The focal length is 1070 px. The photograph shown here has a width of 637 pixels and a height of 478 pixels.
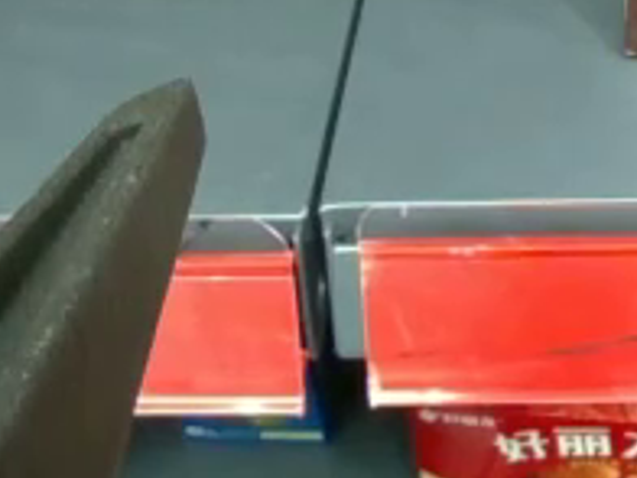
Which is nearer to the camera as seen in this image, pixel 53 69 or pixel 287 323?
pixel 287 323

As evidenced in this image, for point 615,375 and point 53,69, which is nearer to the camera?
point 615,375

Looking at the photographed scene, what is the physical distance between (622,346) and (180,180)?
6.20 inches

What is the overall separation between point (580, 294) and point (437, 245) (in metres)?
0.035

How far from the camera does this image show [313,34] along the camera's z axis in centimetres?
31.4

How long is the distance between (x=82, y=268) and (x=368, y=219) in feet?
0.526

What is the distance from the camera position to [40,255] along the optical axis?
0.103 metres

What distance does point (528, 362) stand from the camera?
0.256m

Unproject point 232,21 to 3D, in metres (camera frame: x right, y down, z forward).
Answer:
(-0.025, -0.065, 0.326)

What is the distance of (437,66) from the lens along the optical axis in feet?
0.965

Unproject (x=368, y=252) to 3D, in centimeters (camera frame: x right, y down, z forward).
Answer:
(1.2, 0.3, 25.2)

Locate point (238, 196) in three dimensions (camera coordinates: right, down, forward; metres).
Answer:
(-0.018, -0.010, 0.267)

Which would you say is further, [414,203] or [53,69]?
[53,69]

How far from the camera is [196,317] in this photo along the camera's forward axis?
265 millimetres

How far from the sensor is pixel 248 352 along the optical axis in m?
0.267

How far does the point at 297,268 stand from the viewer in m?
0.257

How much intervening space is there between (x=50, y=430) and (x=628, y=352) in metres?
0.185

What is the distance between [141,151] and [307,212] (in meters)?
0.147

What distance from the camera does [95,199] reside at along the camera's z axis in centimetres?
10.8

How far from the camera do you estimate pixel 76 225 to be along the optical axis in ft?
0.347
